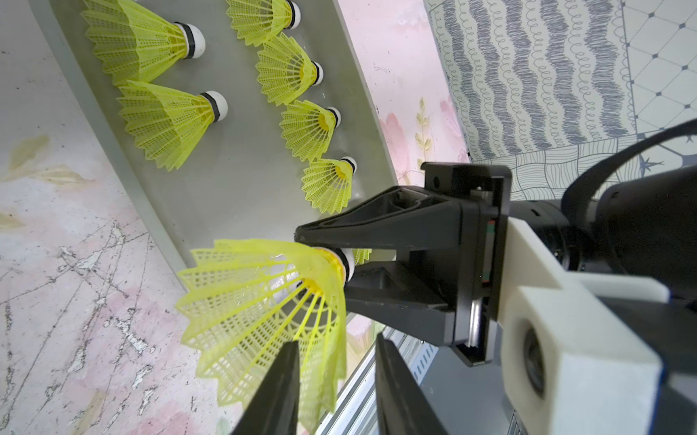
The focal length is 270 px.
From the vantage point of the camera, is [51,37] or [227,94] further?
[227,94]

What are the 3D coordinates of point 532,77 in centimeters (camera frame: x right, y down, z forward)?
(36.8, -26.5, 54.9)

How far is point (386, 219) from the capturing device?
0.430ft

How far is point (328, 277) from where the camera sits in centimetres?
12.8

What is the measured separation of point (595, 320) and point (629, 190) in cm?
11.5

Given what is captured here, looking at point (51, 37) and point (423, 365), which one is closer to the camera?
point (51, 37)

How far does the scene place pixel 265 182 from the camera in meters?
0.296

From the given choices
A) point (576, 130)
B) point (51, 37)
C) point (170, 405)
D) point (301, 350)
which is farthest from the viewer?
point (576, 130)

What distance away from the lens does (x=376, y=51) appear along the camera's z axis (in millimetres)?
429

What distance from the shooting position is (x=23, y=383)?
0.181 meters

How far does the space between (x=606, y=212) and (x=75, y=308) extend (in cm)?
34.7

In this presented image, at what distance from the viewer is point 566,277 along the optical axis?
8.5 centimetres

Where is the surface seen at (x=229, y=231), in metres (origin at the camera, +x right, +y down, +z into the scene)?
(-0.120, 0.012, 0.270)

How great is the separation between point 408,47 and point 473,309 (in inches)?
18.96

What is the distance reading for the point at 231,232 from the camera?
0.271 m

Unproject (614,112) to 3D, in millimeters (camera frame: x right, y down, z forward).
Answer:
(479, -179, 502)

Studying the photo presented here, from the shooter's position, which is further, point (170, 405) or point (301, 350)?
point (170, 405)

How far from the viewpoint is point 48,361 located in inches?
7.43

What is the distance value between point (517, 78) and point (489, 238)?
23.02 inches

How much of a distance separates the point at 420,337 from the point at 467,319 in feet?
0.082

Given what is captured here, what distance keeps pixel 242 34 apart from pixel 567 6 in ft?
1.803

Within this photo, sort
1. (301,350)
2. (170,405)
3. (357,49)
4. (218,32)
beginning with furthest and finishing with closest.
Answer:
(357,49) → (218,32) → (170,405) → (301,350)

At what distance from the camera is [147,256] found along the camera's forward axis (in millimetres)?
227
